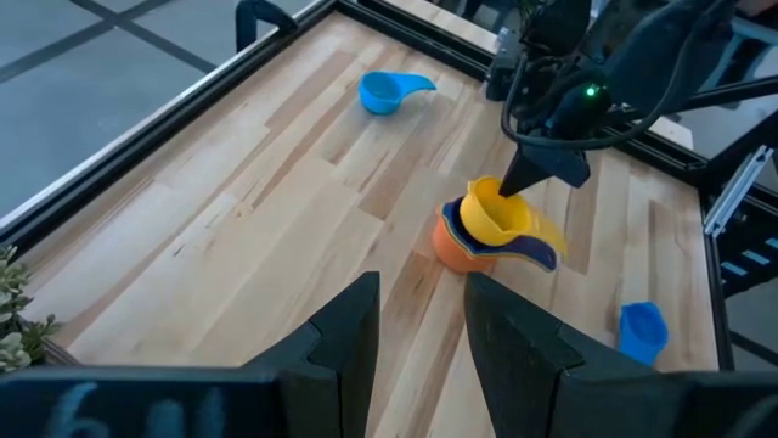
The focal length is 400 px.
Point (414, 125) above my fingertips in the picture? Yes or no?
yes

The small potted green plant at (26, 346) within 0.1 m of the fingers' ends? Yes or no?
no

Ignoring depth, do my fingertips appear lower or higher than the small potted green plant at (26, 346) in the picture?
higher

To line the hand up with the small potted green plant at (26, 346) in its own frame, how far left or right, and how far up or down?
0.189 m left, 0.067 m down

